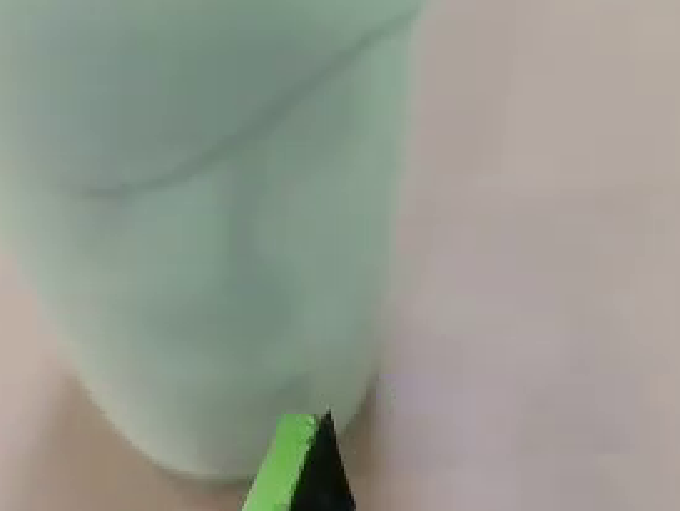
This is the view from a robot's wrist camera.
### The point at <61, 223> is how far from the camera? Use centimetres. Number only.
11.7

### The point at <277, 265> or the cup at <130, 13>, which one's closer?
cup at <130, 13>

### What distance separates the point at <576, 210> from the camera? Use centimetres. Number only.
24.0

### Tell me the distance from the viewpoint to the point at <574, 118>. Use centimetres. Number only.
26.0

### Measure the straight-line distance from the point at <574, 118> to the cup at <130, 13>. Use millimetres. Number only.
197

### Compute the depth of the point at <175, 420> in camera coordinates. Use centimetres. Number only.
17.0

